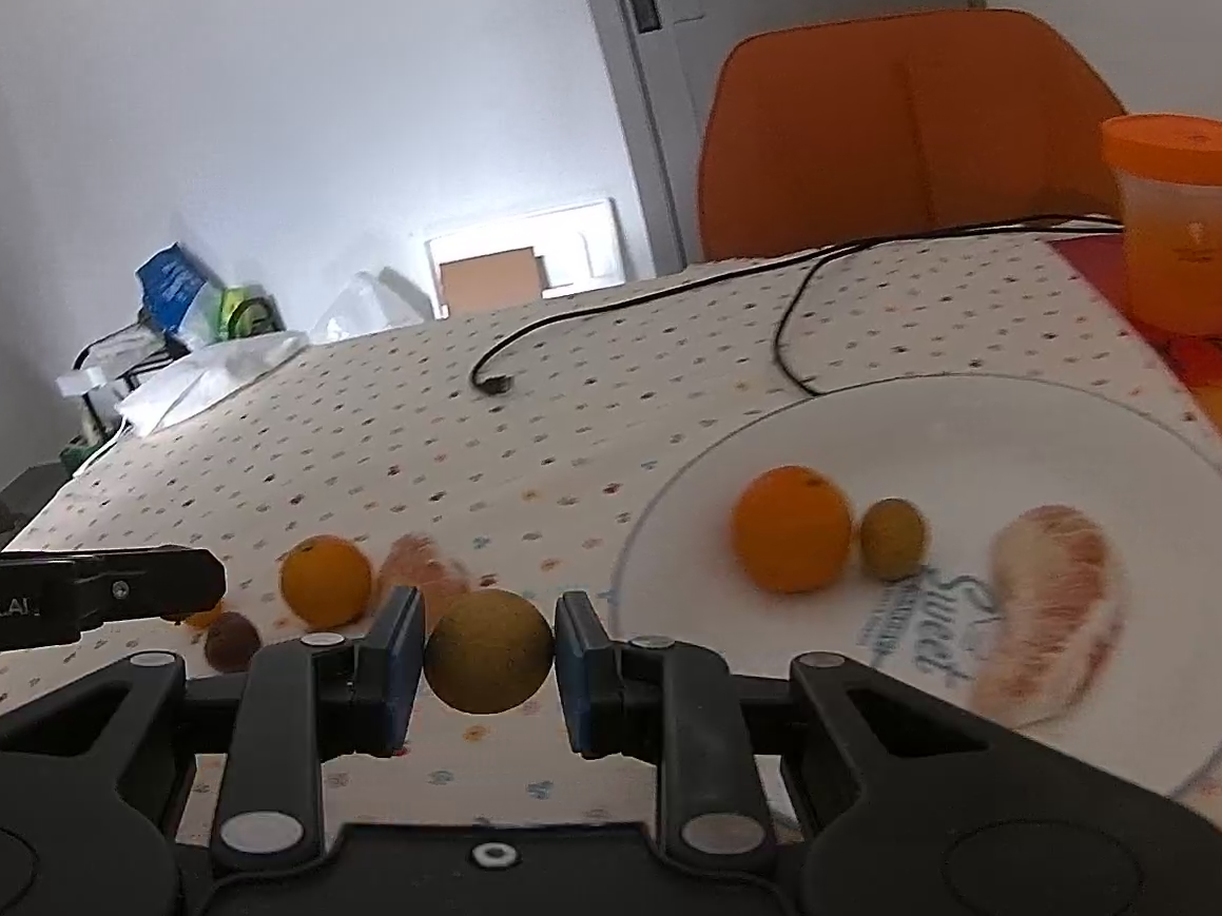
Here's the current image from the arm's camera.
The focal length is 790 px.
(1) If this photo were flipped top-to-bottom, on which side would the white plate at (x=978, y=451) appear, left or right?
[A] right
[B] left
Solution: A
(2) Going by the picture, should the white plate at (x=978, y=451) be shifted left or right to make it less off-centre?
[A] right
[B] left
Solution: B
